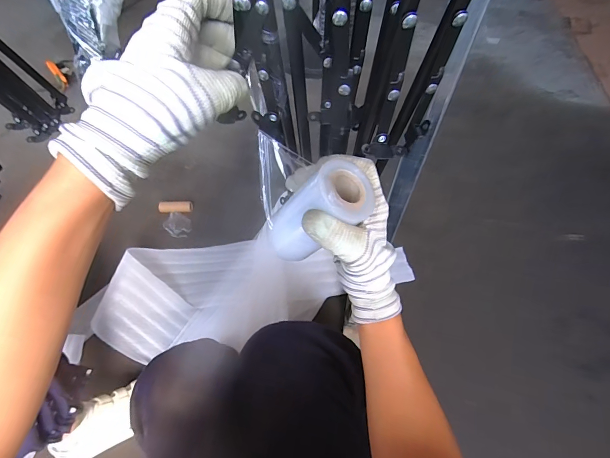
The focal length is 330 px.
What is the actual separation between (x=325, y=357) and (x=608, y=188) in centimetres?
131.4

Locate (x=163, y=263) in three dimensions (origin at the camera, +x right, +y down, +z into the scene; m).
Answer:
(-0.415, 0.102, 0.973)

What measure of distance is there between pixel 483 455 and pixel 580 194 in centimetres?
97.0

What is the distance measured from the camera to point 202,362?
429 mm

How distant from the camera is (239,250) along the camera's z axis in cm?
100.6

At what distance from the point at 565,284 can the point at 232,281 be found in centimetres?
101.4

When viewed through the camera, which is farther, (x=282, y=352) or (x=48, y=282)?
(x=282, y=352)

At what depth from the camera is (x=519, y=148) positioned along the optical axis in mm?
1318

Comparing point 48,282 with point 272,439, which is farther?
point 272,439

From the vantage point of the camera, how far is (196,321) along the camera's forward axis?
894mm

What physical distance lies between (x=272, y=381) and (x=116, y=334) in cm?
60.9

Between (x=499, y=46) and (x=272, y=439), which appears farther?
(x=499, y=46)

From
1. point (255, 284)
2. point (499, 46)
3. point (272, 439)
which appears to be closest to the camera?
point (272, 439)

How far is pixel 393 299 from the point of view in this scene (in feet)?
0.97

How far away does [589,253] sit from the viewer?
100.7 centimetres

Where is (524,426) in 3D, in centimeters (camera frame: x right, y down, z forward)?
(70.3, 63.1, 106.7)

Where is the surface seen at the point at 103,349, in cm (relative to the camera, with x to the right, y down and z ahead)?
(-52.6, 31.5, 87.0)

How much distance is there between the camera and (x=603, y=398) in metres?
0.89

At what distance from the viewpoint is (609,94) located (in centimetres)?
149.9

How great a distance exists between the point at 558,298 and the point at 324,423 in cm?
101.0

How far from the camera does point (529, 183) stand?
1.26 m

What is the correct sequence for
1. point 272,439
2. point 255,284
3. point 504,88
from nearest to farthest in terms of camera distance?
point 272,439
point 255,284
point 504,88

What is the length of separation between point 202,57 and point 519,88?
68.71 inches
